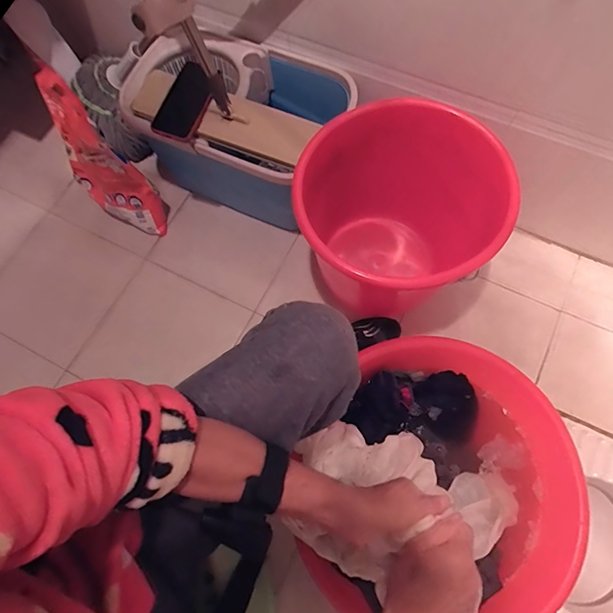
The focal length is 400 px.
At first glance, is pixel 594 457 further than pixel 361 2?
Yes

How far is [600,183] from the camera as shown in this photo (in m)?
0.81

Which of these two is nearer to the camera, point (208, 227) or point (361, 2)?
point (361, 2)

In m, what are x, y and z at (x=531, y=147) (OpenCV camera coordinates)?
(0.438, -0.310, 0.787)

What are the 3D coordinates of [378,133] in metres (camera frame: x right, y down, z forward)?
(0.132, -0.315, 0.736)

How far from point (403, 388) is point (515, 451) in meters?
0.23

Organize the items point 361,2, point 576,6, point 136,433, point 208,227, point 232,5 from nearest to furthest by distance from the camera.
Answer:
point 136,433, point 576,6, point 361,2, point 232,5, point 208,227

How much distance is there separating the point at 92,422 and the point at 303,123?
0.76 metres

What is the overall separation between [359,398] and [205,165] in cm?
78.7

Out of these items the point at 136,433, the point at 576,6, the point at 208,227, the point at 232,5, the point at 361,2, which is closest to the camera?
the point at 136,433

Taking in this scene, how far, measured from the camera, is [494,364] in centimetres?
75.8

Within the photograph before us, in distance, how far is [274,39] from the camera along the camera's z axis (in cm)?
83.5

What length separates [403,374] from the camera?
2.607ft

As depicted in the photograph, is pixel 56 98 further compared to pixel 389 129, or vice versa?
pixel 56 98

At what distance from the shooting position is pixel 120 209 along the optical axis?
95.0cm

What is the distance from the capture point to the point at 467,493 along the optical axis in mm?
723

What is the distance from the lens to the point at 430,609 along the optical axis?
36.9 cm

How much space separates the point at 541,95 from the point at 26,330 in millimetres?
1275

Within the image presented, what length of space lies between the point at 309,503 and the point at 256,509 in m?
0.05

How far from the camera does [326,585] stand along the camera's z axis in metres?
0.60

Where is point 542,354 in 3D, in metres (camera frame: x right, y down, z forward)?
(0.519, 0.106, 0.891)

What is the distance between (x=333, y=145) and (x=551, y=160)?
0.45 m

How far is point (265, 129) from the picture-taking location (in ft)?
2.74
